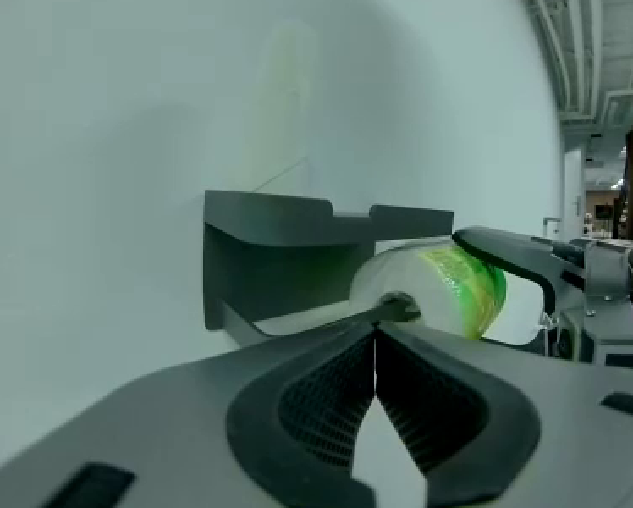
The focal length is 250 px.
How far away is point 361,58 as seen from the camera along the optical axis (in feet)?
0.670

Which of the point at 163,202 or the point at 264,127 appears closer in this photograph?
the point at 163,202

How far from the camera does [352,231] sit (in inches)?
4.84

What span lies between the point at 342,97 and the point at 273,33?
0.083 meters

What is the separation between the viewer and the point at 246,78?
6.21 inches

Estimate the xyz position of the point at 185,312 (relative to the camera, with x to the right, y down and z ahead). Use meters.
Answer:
(-0.089, 0.041, 0.174)

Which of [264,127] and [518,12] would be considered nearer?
[264,127]

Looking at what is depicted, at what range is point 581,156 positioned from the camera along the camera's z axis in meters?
2.527

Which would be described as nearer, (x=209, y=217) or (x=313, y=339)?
(x=313, y=339)

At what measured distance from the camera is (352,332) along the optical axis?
10.3 cm

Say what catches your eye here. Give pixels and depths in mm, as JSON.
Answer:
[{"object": "holder", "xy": [288, 241], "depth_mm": 106}]

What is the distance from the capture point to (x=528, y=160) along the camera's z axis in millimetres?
728

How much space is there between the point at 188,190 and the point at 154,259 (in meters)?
0.048

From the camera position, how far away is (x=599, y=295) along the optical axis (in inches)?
3.68

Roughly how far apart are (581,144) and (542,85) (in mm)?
3257

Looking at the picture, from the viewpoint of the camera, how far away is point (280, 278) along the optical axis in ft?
0.688

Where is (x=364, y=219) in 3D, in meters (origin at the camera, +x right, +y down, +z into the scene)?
(0.024, -0.017, 0.126)

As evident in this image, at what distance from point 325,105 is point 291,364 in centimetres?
20.0
